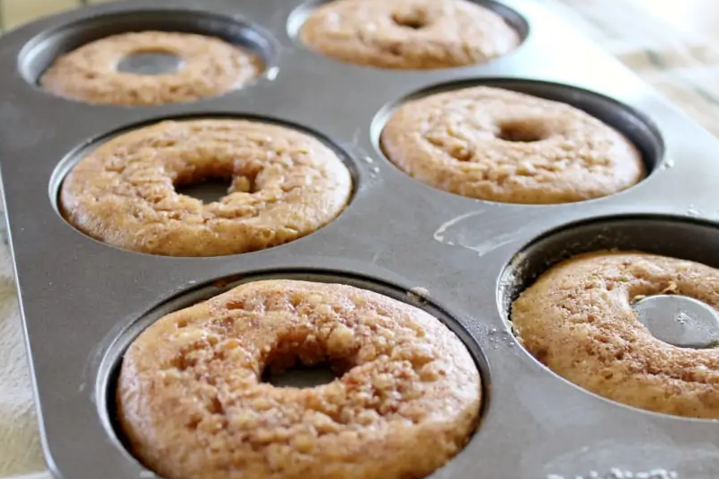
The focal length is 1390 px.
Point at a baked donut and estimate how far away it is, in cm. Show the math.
Location: (289, 426)
Edge pixels: (117, 396), (478, 391)
Span in the image = √((478 - 117)² + (396 - 391)²) = 361 px
Physical span ≈ 8.2 cm
Depth = focal length · physical span / span in the image = 1390 · 8.2 / 361 = 31.6 cm
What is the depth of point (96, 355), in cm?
32.6
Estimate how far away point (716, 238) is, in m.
0.378
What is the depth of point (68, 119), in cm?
42.9
